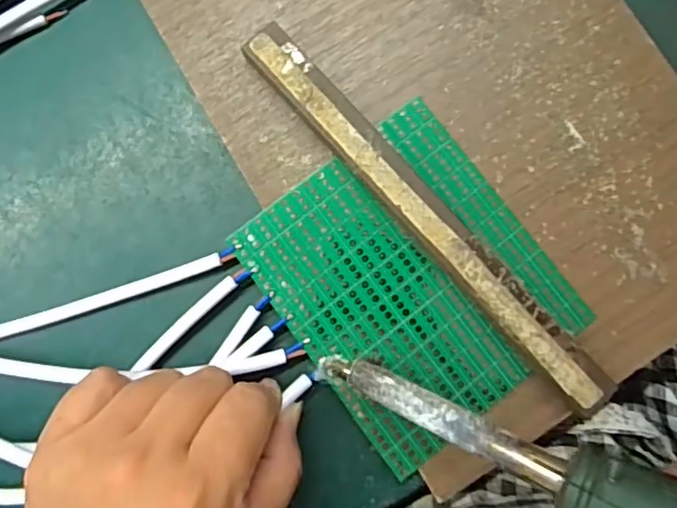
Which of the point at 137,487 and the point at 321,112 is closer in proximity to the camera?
the point at 137,487

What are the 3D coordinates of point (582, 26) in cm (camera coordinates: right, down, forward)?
(11.7, -11.0, 27.2)

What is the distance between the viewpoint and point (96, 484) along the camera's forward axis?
0.211 meters

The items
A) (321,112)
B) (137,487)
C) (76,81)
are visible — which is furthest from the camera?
(76,81)

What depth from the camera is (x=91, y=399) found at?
0.773 ft

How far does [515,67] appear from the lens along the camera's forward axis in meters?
0.274

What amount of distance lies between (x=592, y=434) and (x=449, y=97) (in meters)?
0.201

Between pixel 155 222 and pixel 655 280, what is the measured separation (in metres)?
0.232

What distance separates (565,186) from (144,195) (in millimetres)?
197

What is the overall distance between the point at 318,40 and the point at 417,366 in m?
0.156

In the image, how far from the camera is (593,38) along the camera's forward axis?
0.273m

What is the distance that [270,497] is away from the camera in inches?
9.64

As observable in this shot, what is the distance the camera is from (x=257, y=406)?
22.9cm

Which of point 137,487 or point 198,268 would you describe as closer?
point 137,487

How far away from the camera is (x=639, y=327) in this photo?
0.274 m

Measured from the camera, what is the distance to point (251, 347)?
0.273 meters

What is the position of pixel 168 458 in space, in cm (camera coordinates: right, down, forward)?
(-5.6, 6.5, 21.3)

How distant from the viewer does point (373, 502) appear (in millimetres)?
283

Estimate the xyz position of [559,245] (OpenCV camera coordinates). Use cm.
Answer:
(10.1, -0.6, 27.4)

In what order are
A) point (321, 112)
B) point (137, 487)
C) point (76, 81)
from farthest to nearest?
point (76, 81)
point (321, 112)
point (137, 487)

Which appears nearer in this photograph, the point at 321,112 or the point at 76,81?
the point at 321,112

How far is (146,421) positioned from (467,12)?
0.731ft

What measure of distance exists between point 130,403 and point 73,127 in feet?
0.444
